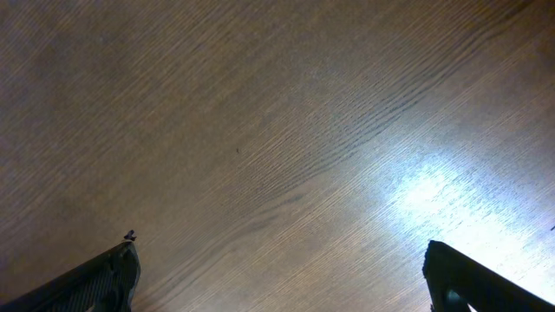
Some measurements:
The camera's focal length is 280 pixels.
Check if the surface at (x=117, y=161) is closer to camera than the surface at (x=329, y=297).

Yes.

Tell me how far into the scene the surface at (x=422, y=179) sits, measured from the camera. [metres] No need to be exact.

0.31 m.

Next, the distance between the surface at (x=265, y=287) and the surface at (x=117, y=161). [metres] No need to be exact.

0.22 m.

Camera distance of the surface at (x=265, y=287) (metres)? No need to be exact.

0.33 m.

